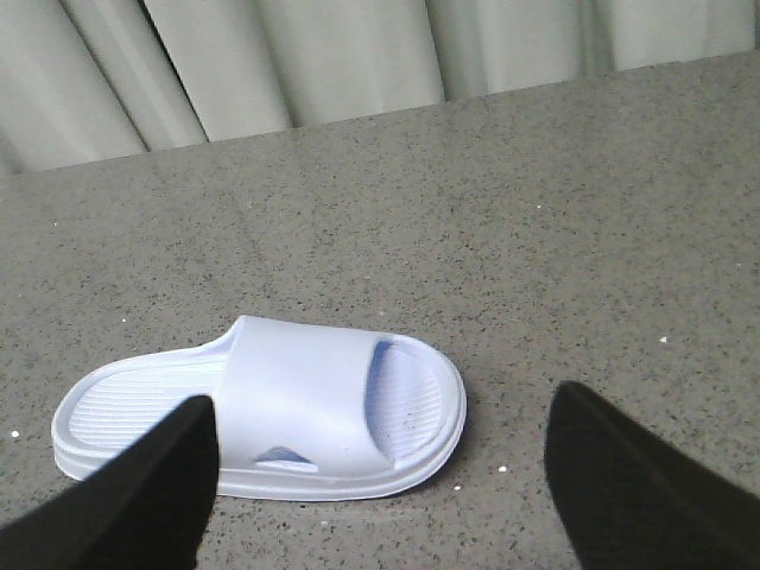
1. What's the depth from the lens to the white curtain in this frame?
61.1 cm
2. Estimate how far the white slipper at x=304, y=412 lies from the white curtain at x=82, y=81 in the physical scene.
50.5 cm
